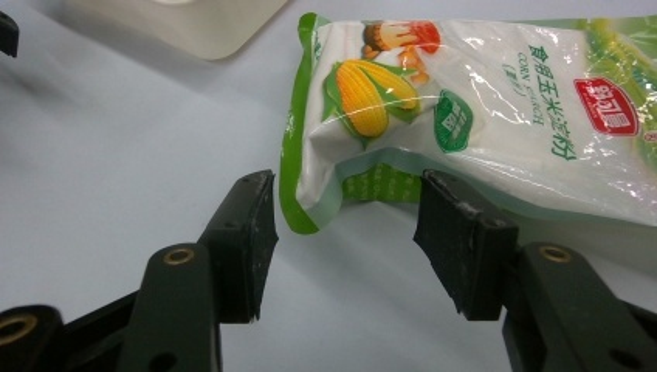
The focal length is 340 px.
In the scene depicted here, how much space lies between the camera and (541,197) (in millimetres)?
120

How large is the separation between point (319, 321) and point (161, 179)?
0.395ft

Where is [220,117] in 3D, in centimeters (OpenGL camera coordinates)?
(-6.6, 4.2, -20.8)

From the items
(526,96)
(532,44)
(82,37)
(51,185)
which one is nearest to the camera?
(526,96)

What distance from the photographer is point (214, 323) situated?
0.05 m

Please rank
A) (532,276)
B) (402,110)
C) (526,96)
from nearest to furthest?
1. (532,276)
2. (402,110)
3. (526,96)

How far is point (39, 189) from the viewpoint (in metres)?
0.20

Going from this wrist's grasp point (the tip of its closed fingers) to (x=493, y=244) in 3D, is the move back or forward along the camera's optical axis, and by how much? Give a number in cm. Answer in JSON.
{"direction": "back", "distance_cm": 4.1}

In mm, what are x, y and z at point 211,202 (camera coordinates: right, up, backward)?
(-62, -9, -179)

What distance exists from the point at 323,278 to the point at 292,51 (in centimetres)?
15.5

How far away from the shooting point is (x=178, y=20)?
7.70 inches

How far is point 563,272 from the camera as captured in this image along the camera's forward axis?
2.47 inches

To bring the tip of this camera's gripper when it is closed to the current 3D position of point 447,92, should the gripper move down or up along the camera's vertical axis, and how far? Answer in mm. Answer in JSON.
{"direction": "up", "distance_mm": 41}

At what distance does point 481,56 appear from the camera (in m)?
0.15

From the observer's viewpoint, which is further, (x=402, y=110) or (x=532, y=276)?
(x=402, y=110)

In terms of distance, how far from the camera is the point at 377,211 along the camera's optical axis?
0.536 feet

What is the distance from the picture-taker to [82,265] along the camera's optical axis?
0.17 meters

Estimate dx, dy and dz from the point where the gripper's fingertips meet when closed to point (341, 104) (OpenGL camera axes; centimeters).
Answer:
(-0.4, 3.7, -1.3)

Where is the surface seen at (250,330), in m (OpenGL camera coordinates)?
(-0.033, -0.062, -0.144)

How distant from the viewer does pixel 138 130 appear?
8.37 inches

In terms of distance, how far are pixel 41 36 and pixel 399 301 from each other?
0.35 meters

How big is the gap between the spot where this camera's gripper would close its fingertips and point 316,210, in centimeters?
1.8

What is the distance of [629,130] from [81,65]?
34.5 cm

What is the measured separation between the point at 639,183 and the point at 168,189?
0.22 m

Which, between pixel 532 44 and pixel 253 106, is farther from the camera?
pixel 253 106

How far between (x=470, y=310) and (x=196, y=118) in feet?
0.62
